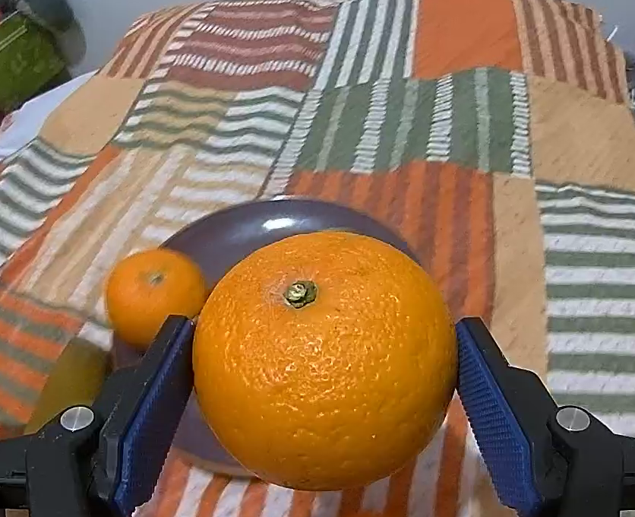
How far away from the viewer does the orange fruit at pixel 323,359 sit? 9.3 centimetres
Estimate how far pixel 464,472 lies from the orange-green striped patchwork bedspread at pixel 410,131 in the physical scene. 27.8 centimetres
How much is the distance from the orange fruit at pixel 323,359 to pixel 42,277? 32.6 centimetres
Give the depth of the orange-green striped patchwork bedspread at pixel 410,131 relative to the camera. 38.5 centimetres
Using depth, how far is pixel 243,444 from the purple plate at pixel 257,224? 23.8 centimetres
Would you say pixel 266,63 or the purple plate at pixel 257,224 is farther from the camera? pixel 266,63
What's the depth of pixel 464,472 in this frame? 20.7 centimetres
